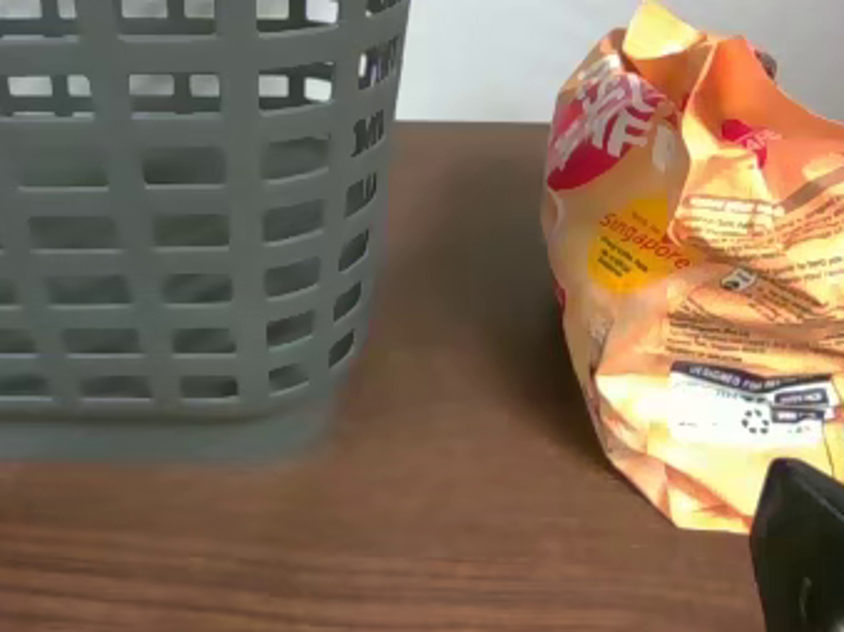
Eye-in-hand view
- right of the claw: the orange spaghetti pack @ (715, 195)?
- Yes
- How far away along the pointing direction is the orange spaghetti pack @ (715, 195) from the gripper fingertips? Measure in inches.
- Something like 6.2 inches.
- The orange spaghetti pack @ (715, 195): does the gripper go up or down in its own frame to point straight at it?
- Shift down.
